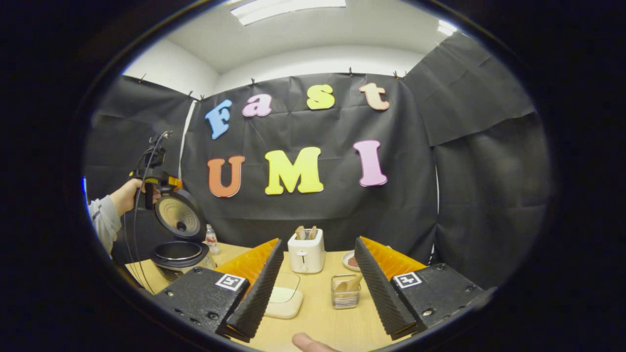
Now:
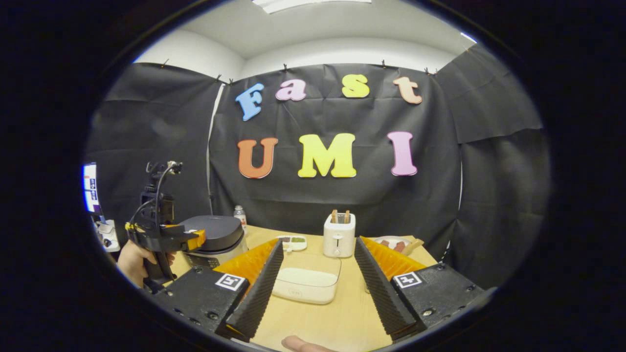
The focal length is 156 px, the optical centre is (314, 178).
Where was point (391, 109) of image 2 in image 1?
[358, 118]
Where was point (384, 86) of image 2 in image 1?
[350, 95]
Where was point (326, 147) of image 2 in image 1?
[292, 163]
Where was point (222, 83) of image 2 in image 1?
[193, 100]
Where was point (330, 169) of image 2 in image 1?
[297, 185]
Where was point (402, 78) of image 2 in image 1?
[369, 84]
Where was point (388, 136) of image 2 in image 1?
[354, 146]
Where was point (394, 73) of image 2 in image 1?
[361, 80]
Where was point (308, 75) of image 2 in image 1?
[275, 89]
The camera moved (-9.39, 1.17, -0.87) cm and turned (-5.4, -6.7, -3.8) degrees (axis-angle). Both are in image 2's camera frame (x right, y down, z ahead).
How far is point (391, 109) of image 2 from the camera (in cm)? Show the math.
Match in image 1: (358, 118)
Lens distortion: too large to triangulate
Depth ≈ 85.2 cm
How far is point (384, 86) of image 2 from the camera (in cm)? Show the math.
Match in image 1: (350, 95)
Lens distortion: too large to triangulate
Depth ≈ 86.6 cm
